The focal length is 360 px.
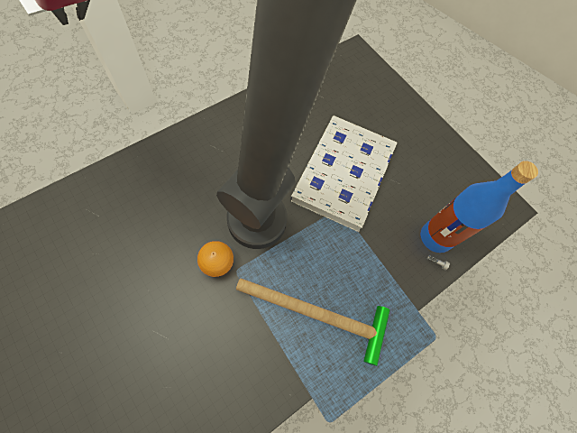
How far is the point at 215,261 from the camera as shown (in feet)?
2.262

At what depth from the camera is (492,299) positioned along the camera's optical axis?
1.718 metres

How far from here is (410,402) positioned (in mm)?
1517

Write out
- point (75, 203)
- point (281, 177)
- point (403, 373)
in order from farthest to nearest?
point (403, 373)
point (75, 203)
point (281, 177)

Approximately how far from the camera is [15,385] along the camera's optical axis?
2.103ft

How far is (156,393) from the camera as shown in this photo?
25.68 inches

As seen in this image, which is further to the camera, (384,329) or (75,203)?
(75,203)

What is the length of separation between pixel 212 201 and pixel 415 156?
50.8 centimetres

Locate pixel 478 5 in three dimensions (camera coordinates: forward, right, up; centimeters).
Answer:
(230.1, 121.6, 134.9)

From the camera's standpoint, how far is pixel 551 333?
5.494 ft

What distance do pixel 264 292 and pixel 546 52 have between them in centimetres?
251.7

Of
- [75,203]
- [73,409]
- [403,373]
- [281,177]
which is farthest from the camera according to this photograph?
[403,373]

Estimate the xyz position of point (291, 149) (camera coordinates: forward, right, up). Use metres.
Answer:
(0.455, 0.004, 0.085)

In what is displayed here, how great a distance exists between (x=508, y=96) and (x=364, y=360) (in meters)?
2.212

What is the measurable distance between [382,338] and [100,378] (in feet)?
1.741

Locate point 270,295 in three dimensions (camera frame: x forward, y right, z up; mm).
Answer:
(710, -35, -156)

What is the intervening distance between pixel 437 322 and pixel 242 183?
1434 millimetres

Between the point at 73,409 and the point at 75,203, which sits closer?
the point at 73,409

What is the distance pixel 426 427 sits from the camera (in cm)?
148.6

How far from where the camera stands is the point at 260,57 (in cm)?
31.2

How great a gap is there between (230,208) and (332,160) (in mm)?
303

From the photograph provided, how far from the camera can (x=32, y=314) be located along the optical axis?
0.689 metres

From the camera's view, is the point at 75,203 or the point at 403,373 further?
the point at 403,373
